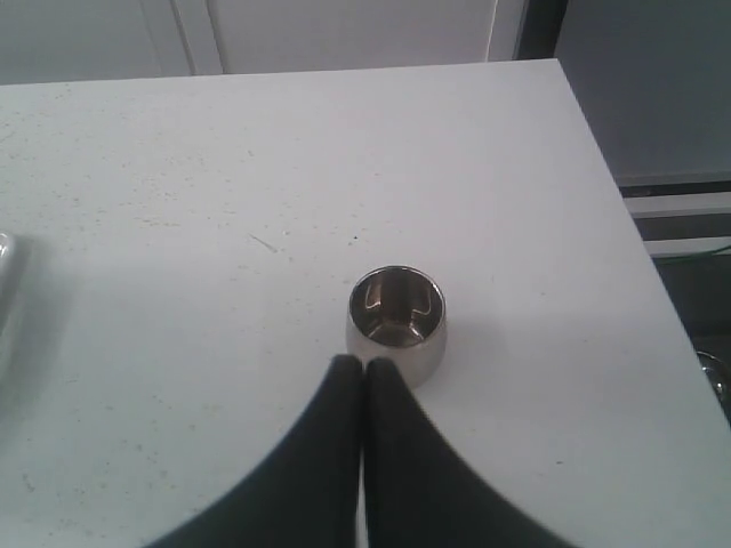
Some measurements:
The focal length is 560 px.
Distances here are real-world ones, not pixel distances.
Tell me how far it is between the point at (202, 224) and the point at (326, 320).
It's about 16.6cm.
Okay, the point at (326, 320) versus the point at (676, 505): which one's closer to the camera?
The point at (676, 505), I think.
how far the point at (161, 177) from the point at (214, 242)
Best guess: 11.4cm.
Compute the depth of the point at (214, 242) in camera coordinates.
The camera is 52.6cm from the point at (214, 242).
Looking at this photo, what's the depth of the point at (126, 234)?
About 53.7cm.
distance from camera to the point at (161, 177)?
About 58.5cm from the camera.
Compute the norm of the vector from the point at (126, 234) to the point at (676, 505).
~49.4cm
